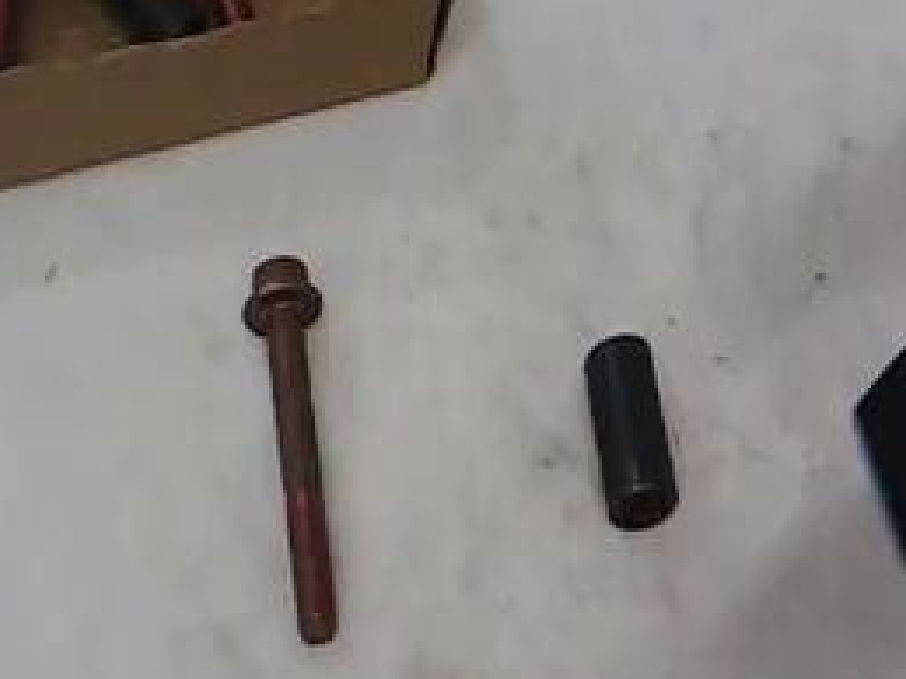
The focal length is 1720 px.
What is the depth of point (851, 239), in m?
0.397
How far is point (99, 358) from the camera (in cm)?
36.6
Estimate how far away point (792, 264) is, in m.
0.393
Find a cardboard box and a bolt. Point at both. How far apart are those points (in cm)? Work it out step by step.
Cardboard box: pixel (166, 99), depth ≈ 36.9 cm
Bolt: pixel (302, 467), depth ≈ 35.2 cm
Difference in the image plane ≈ 8.3 cm
Depth difference = 36.9 - 35.2 = 1.7 cm
Distance = sqrt(difference in the image plane^2 + depth difference^2) = sqrt(8.3^2 + 1.7^2) = 8.5 cm
